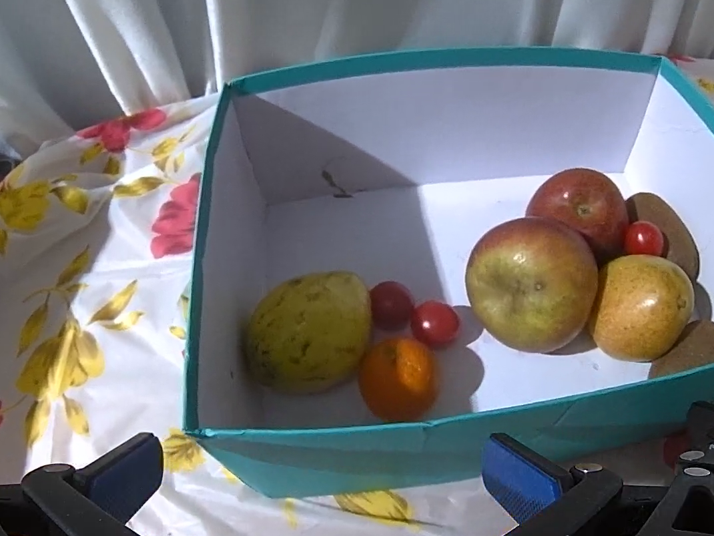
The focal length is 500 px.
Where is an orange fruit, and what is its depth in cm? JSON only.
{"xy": [398, 371], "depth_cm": 23.4}
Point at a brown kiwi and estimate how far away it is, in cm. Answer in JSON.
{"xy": [643, 205], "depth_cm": 26.7}
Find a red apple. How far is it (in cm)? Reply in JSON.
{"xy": [532, 269], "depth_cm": 21.9}
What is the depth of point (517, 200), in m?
0.323
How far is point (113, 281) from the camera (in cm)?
33.8
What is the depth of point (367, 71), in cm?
26.2
